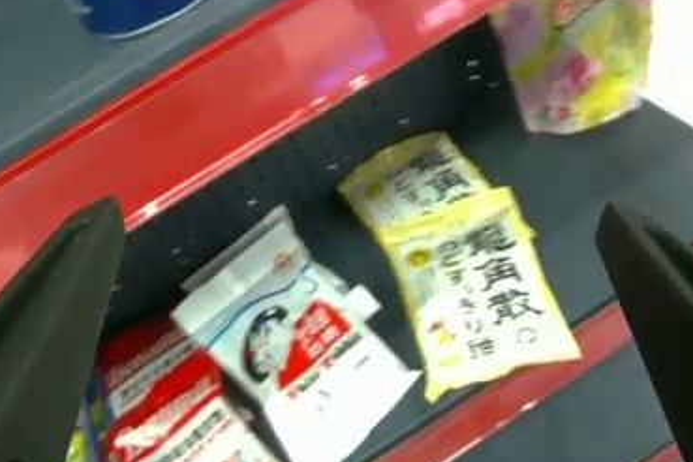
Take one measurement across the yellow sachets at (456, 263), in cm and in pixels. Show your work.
Physical span ≈ 13.6 cm
Edges: (401, 287), (532, 231)
Span in the image = √((532 − 401)² + (287 − 231)²) = 142 px
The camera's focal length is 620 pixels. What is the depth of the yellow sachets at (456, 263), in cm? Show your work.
Depth = focal length × physical span / span in the image = 620 × 13.6 / 142 = 59.4 cm
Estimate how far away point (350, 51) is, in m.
0.226
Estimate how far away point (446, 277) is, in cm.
58.6
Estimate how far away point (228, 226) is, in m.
0.685
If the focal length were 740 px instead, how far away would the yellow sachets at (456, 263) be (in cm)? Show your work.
Depth = focal length × physical span / span in the image = 740 × 13.6 / 142 = 70.9 cm
